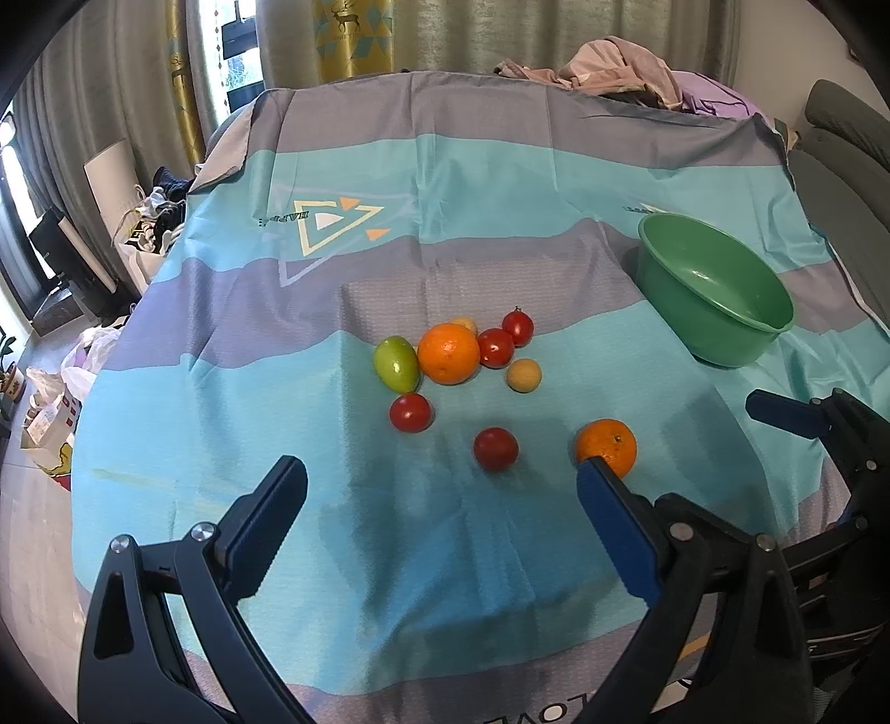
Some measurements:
Measured across, the dark red tomato @ (495, 448) comes to 27 millimetres.
Measured across, the tan round fruit @ (523, 375) comes to 26 millimetres.
Judging by eye, the green fruit @ (396, 365) is 241 millimetres from the camera.
The green bowl @ (675, 277) has a depth from the camera of 234 millimetres.
